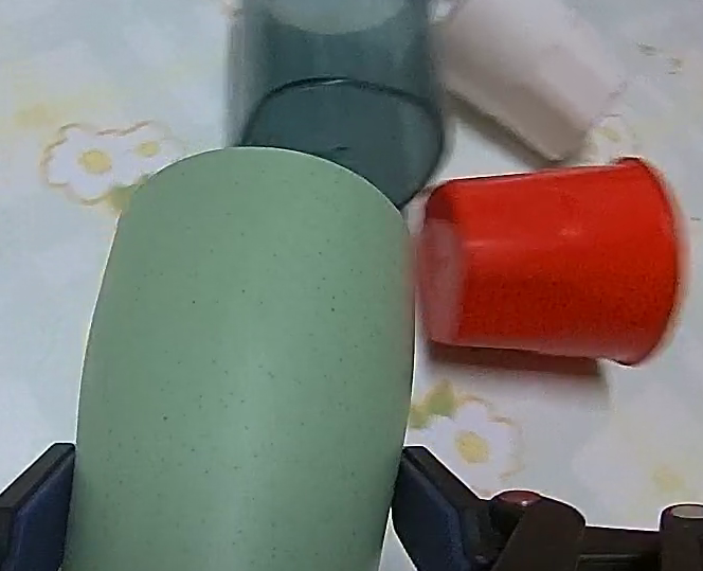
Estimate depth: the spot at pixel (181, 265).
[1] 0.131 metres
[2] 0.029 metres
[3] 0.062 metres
[1]
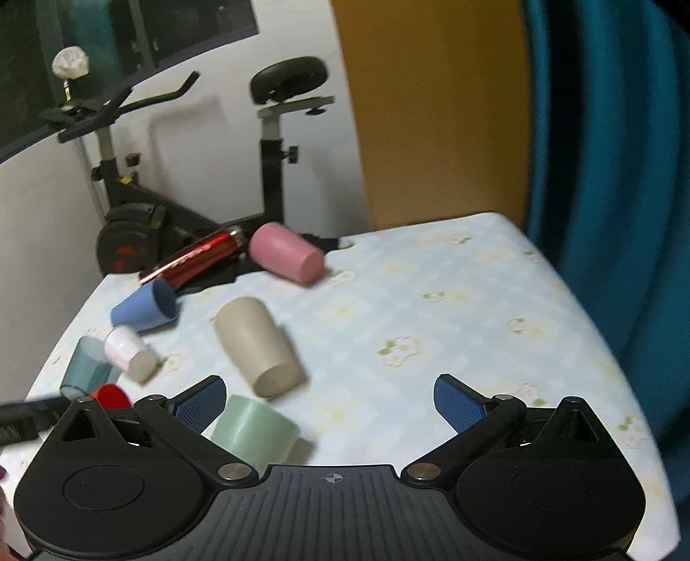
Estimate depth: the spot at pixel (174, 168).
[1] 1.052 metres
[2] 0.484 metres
[1]
